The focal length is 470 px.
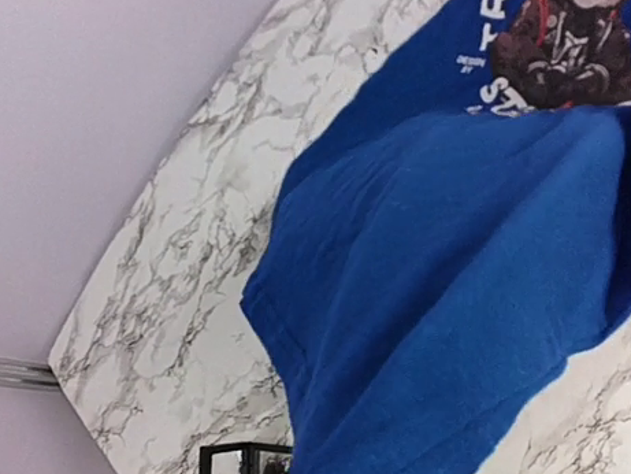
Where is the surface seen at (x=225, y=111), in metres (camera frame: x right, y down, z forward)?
(-0.117, -0.164, 0.586)

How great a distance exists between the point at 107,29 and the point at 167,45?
0.288 feet

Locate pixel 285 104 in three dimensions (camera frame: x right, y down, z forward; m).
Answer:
(-0.036, -0.159, 0.546)

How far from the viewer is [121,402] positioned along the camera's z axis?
0.527 m

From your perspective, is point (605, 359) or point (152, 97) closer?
point (605, 359)

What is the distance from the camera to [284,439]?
42.9 centimetres

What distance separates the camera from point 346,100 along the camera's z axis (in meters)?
0.511

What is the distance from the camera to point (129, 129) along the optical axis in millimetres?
559

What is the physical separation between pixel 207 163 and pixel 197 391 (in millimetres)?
277

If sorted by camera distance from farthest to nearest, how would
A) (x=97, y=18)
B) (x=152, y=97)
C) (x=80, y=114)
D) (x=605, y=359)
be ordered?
(x=152, y=97) → (x=80, y=114) → (x=97, y=18) → (x=605, y=359)

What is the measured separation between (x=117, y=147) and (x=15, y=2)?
233 mm

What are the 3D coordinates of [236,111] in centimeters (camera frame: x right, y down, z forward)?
(-10.1, -16.1, 57.8)

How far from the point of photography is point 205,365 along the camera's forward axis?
489 millimetres

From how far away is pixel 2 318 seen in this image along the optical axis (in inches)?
20.99

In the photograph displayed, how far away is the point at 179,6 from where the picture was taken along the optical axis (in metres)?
0.517

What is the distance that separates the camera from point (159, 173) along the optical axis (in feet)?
1.994

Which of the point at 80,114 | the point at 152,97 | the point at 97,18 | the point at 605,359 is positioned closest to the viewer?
the point at 605,359

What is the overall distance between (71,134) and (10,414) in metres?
0.382

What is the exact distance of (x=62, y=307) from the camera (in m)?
0.605

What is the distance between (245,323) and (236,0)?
0.422 metres

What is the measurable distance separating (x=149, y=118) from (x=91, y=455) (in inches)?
18.28

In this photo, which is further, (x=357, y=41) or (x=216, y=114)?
(x=216, y=114)

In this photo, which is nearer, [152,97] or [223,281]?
[223,281]
